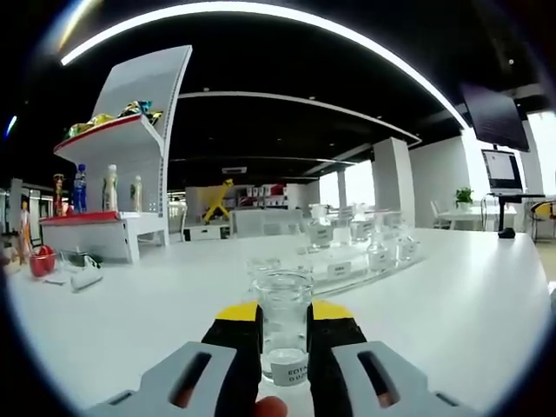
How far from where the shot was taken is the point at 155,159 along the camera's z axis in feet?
2.389

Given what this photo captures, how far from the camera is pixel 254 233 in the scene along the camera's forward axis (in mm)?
1122

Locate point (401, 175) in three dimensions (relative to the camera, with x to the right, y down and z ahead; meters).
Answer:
(2.852, -0.882, 3.732)

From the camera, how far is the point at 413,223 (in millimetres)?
3812

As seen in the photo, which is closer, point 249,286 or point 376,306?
point 376,306

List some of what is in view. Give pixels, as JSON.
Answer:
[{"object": "clear reagent rack", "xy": [360, 261]}, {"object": "white table", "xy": [452, 304]}, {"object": "clear glass reagent bottle", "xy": [283, 327]}, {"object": "white display shelf", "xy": [117, 187]}]

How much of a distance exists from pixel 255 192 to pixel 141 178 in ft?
14.939

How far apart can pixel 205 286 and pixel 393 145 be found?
4.774m

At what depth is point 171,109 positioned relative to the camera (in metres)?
0.773

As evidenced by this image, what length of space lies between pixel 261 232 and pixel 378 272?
2.898 ft

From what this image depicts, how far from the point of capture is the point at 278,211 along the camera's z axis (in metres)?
1.217

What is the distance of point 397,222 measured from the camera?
0.412 meters

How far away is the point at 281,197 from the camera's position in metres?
5.353

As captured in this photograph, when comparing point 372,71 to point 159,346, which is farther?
point 372,71

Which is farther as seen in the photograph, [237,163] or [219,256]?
[237,163]

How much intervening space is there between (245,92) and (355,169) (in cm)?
437.4

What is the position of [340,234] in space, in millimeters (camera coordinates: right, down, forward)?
(118, 47, 371)

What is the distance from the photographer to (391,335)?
0.482 feet
